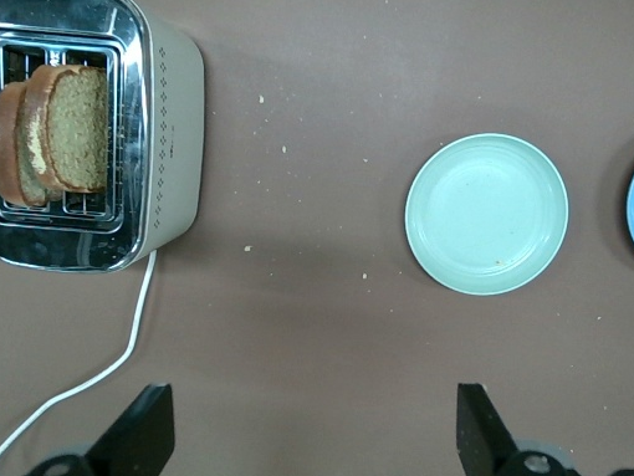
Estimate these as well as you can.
**In a 1x2 grid whose cells are indexed by decreasing x, which cell contains the toaster, column 0 or column 1?**
column 1

**In a left-to-right scan of the image, is the toaster met before or after the midpoint?**
before

